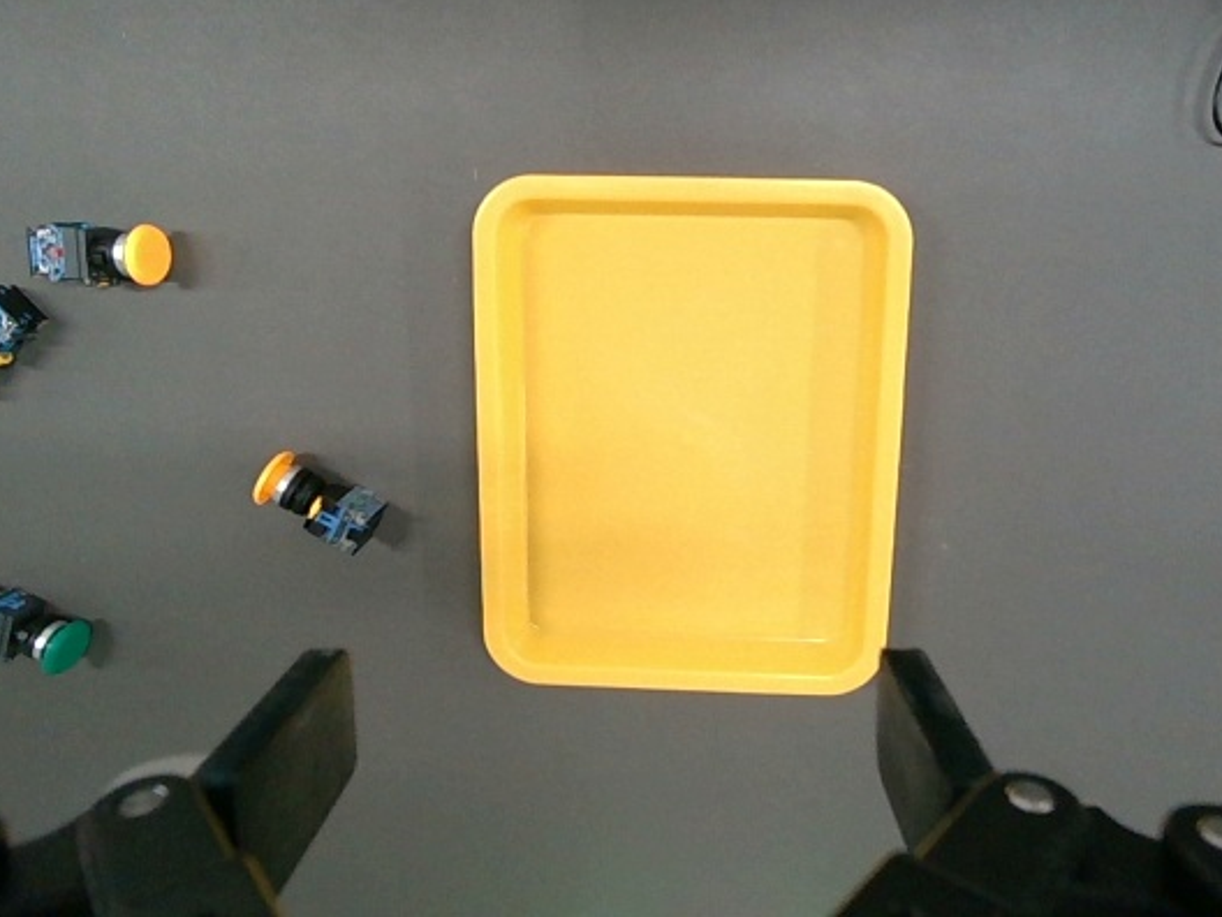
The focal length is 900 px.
Does the yellow tray have a width larger than 36 centimetres?
A. No B. Yes
Answer: A
i need the depth for the yellow tray
A. 58 centimetres B. 40 centimetres
Answer: A
